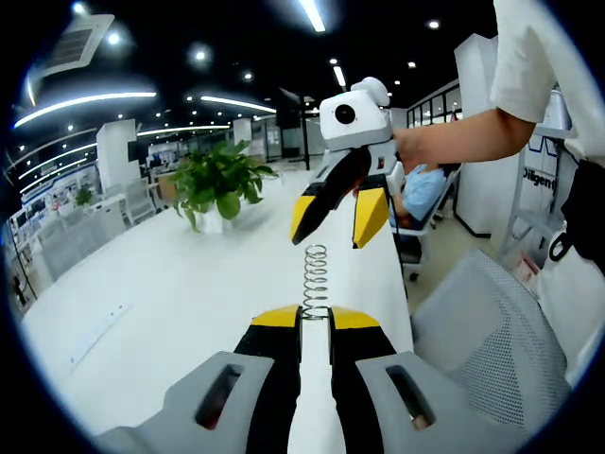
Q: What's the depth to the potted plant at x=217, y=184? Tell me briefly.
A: Somewhere near 0.55 m.
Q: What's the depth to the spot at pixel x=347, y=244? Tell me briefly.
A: Somewhere near 0.55 m.
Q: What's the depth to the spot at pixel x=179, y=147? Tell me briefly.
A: Somewhere near 5.09 m.
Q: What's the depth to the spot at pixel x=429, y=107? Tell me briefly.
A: Somewhere near 3.92 m.
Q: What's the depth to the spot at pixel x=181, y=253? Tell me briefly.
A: Somewhere near 0.53 m.
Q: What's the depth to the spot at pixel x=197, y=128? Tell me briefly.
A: Somewhere near 5.11 m.
